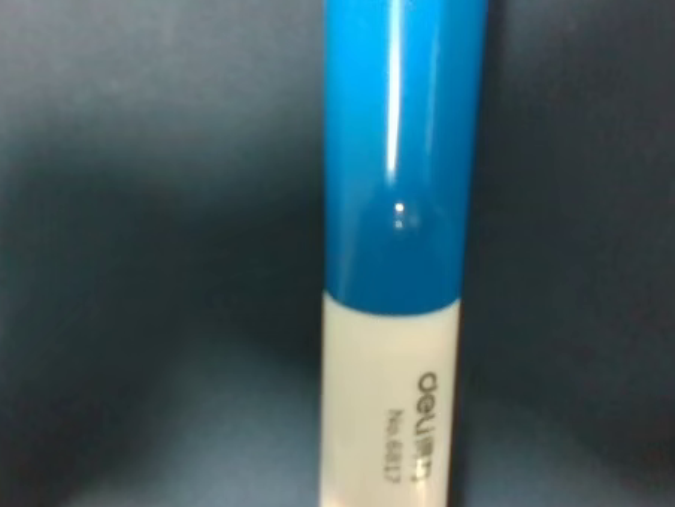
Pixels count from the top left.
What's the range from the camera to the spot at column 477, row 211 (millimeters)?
It's roughly 109 mm from the lens.
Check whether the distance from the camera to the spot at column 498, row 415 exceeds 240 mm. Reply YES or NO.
NO
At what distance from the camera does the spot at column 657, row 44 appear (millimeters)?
About 102 mm from the camera.
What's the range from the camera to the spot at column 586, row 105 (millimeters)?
Somewhere near 104 mm.
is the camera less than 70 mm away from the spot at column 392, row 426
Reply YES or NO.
NO
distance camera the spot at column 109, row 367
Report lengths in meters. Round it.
I'd say 0.12 m.
